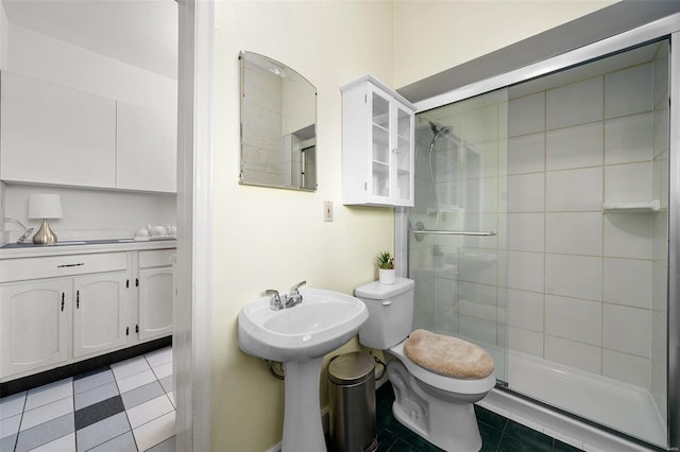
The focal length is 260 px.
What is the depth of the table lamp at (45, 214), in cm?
199.0
